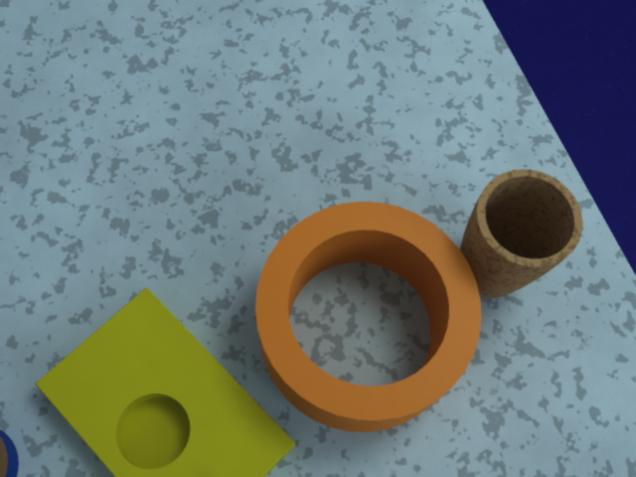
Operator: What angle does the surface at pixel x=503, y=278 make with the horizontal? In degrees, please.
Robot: 86
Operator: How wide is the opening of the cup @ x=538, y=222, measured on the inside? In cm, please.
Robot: 4
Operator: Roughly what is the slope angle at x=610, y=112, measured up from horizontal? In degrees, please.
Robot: 0
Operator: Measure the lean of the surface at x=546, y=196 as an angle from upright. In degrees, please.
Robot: 2
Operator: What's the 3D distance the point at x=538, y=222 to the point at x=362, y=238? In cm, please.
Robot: 9
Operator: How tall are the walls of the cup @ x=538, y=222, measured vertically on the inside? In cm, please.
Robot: 7
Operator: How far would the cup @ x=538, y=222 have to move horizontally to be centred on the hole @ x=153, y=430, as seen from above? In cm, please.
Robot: 20
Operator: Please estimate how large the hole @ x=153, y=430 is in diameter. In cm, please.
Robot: 4
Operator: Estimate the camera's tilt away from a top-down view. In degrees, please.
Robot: 21
